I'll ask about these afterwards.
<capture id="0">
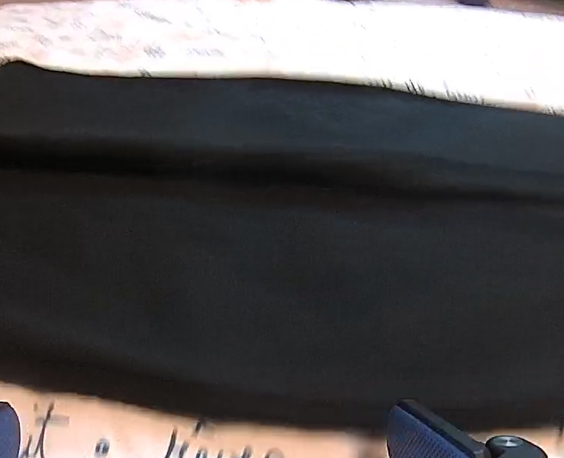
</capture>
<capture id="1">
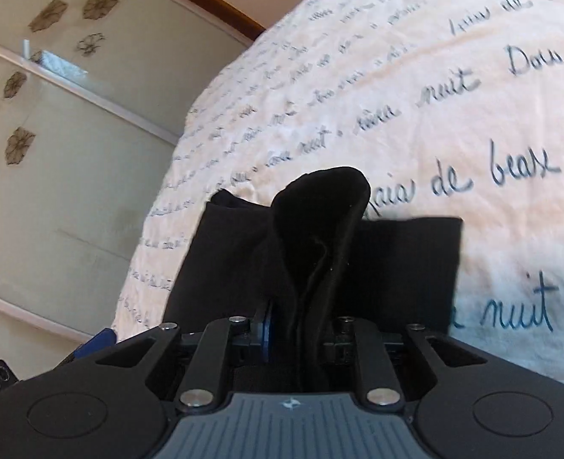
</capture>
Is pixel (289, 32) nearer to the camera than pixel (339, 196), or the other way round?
pixel (339, 196)
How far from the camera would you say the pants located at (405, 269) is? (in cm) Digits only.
14.7
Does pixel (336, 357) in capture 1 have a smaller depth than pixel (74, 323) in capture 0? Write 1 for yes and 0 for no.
1
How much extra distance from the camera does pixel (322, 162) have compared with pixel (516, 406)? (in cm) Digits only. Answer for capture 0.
11.6
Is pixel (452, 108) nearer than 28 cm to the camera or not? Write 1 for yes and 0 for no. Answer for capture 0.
0
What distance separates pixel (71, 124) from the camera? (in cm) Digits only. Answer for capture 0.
33.3
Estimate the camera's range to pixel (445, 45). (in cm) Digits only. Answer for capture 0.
63.7
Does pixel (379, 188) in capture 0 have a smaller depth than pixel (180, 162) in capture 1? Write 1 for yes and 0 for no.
1
